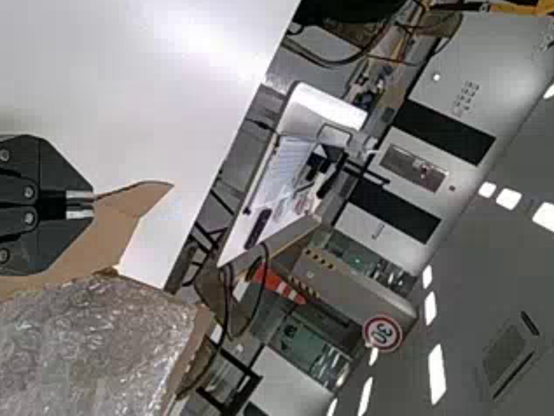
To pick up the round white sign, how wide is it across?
Approximately 0.44 m

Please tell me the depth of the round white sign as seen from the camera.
Approximately 4.64 m

